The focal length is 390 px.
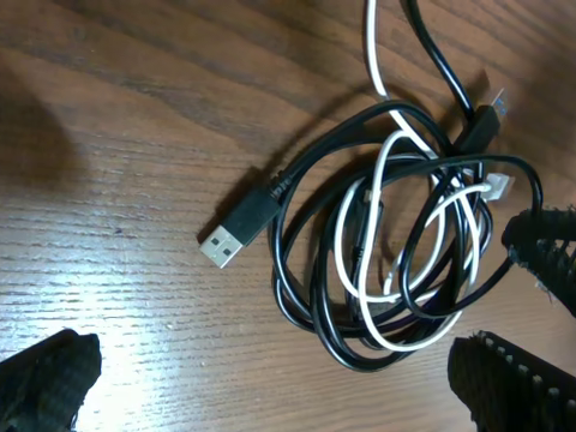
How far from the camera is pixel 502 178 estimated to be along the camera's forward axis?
21.2 cm

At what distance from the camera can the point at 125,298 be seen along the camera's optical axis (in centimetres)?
14.3

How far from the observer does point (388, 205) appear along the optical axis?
0.194m

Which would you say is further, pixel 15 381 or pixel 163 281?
pixel 163 281

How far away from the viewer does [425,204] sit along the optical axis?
7.36 inches

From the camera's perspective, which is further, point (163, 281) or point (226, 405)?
point (226, 405)

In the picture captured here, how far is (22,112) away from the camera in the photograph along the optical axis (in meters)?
0.110

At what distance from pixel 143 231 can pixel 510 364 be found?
0.380 feet

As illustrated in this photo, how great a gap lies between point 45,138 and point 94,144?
0.045ft

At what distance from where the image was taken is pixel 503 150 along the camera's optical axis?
0.740 ft

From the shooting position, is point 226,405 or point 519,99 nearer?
point 226,405

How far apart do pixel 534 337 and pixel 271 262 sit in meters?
0.276

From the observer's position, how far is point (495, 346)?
8.8 centimetres

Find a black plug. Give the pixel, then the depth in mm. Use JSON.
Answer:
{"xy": [241, 228], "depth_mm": 148}

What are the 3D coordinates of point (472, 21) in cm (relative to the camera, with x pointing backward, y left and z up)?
(-18.3, -8.6, 9.1)

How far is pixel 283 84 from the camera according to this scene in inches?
5.78

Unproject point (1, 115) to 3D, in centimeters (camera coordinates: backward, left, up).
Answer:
(-10.8, 8.1, 2.8)

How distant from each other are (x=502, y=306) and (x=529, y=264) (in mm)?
117
